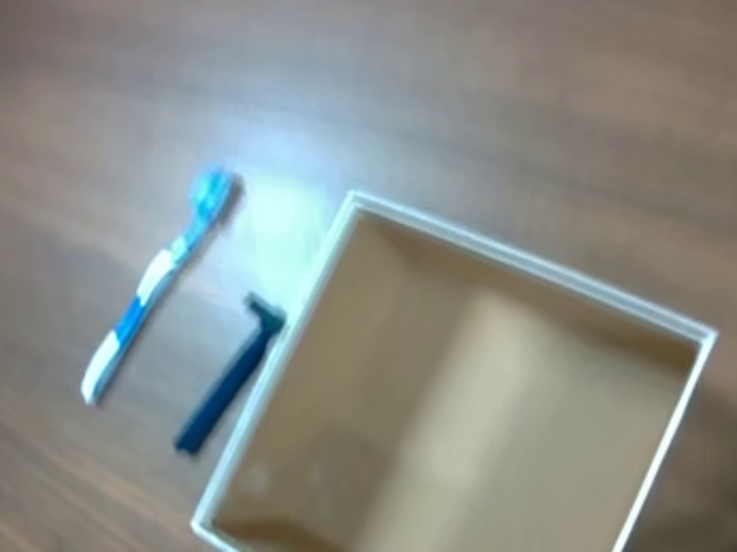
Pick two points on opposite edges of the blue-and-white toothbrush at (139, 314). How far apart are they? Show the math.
True size ~ 18.8 cm
Edges: (89, 401), (225, 171)
Size in the image = sqrt((225 - 89)**2 + (401 - 171)**2) = 267 px
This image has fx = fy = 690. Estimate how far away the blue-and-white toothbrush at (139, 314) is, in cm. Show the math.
Depth = focal length * true size / size in the image = 690 * 18.8 / 267 = 48.6 cm
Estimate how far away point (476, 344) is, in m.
0.421
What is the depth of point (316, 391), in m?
0.393
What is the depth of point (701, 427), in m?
0.381
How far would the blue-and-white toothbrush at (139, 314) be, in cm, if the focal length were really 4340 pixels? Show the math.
Depth = focal length * true size / size in the image = 4340 * 18.8 / 267 = 305.6 cm
